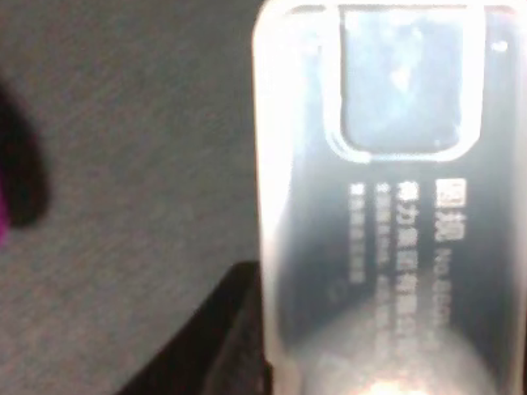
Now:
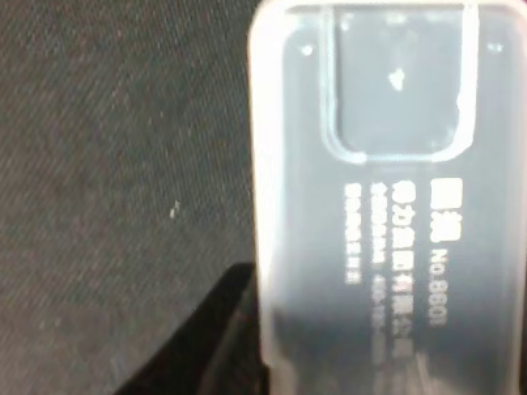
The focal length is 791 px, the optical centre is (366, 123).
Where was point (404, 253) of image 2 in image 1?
moved
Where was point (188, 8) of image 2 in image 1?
out of view
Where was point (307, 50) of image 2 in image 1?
moved
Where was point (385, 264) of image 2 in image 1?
moved
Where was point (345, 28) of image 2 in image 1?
moved
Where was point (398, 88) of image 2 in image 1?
moved
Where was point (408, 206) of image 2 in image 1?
moved
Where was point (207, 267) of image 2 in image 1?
out of view
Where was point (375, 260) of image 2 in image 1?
moved
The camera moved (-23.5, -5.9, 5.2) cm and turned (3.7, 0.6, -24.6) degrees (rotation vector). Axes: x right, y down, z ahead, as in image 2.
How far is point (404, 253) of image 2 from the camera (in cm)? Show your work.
Same point in image 1: it moved, so can't triangulate
Depth by eye: about 9.7 cm
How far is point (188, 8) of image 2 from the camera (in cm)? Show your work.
Same point in image 1: out of view, so can't triangulate
Depth by eye: about 21.6 cm
